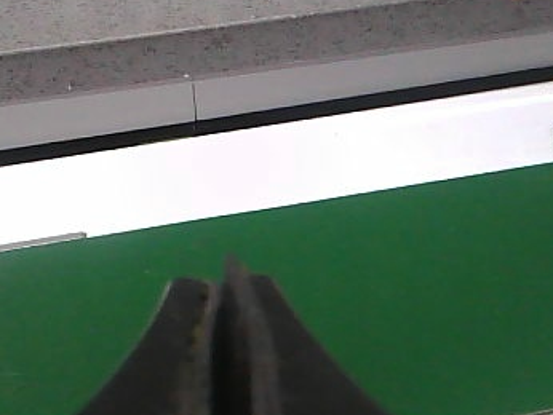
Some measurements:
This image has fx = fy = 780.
please estimate depth for the green belt @ (473, 281)
Measure in centimetres. No need to be exact. Write numbers in words.
=> thirty-nine centimetres
In three-dimensional space, how far apart are the green belt @ (473, 281) and the spot at (123, 343) (centimetres)? No need to be exact. Write numbers in words.
=> seventeen centimetres
how far away is the spot at (504, 315) from the camera in this shot
Measure in centimetres. No need to be exact. Write numbers in words.
=> thirty-eight centimetres
How much further from the camera does the spot at (82, 114) appear to be than the spot at (123, 343) (centimetres)? No need to be exact. Write numbers in words.
=> twenty centimetres
hey which is further back, the spot at (344, 146) or the spot at (24, 310)
=> the spot at (344, 146)
Identify whichever of the spot at (187, 45) and the spot at (341, 110) lies farther from the camera.
=> the spot at (341, 110)
